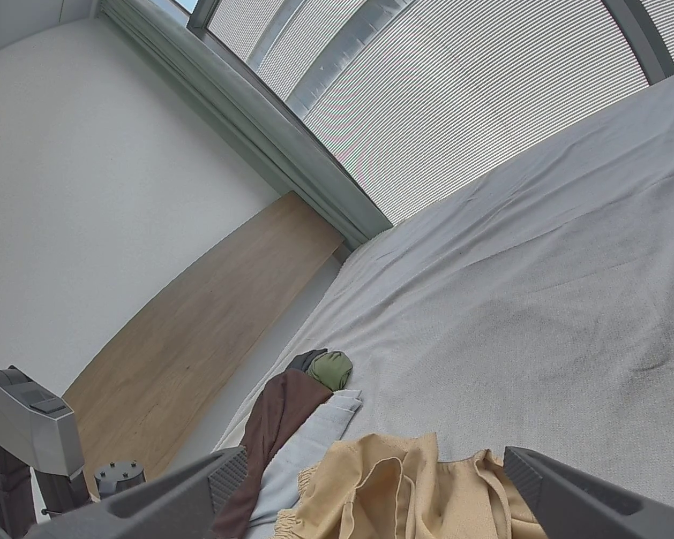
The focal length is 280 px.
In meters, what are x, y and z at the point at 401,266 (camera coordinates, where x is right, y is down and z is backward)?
(0.186, -0.010, -0.801)

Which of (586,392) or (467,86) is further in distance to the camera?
(467,86)

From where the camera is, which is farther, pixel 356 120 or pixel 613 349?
pixel 356 120

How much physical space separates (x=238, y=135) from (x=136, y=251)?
77.5 centimetres

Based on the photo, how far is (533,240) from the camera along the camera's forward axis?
1.350 ft

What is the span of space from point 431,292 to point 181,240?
3.345 ft

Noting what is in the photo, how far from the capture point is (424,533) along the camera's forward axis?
11.2cm

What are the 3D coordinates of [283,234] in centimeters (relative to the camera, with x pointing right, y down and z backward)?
(-25.4, -16.8, -132.4)

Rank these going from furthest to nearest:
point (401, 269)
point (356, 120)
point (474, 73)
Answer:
point (356, 120), point (474, 73), point (401, 269)

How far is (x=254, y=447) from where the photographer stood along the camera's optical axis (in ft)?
1.603

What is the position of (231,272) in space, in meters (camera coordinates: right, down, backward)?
(-0.424, 0.006, -1.104)

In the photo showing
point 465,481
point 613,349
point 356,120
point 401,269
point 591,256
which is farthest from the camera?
point 356,120

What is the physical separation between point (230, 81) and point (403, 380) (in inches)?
58.65

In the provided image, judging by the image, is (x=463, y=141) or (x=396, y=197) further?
(x=396, y=197)

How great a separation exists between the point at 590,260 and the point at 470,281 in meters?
0.213

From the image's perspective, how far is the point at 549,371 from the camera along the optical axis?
222mm

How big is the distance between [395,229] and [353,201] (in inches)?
9.82

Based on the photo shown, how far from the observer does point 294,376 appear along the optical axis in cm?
57.0

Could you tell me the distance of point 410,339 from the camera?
0.474 meters

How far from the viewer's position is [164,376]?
80.0 centimetres

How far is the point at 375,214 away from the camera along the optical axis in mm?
1371

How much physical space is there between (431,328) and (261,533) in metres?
0.453

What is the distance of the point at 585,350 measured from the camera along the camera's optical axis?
203 millimetres
